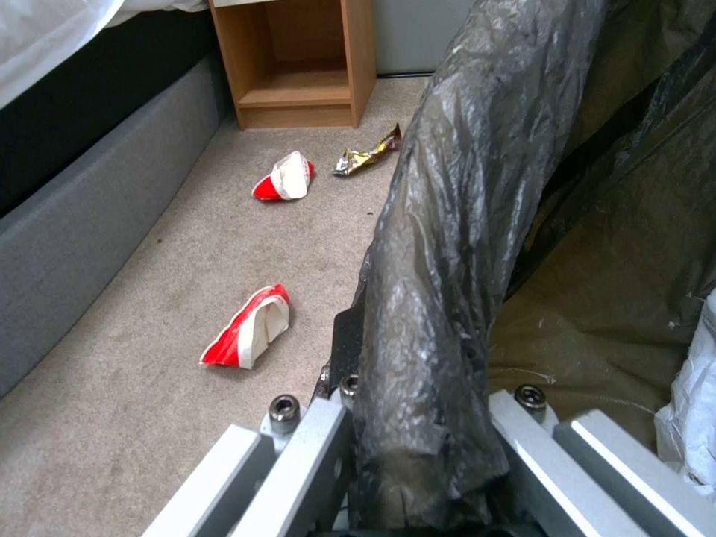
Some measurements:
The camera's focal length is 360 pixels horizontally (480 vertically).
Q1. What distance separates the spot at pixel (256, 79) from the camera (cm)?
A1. 112.1cm.

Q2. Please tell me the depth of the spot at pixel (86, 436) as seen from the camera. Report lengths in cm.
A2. 51.4cm.

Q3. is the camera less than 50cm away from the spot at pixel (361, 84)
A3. No.

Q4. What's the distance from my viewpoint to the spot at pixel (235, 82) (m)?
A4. 1.012m.

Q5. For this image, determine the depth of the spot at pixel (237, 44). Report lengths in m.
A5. 1.003m.

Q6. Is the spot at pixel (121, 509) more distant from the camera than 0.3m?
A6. Yes.

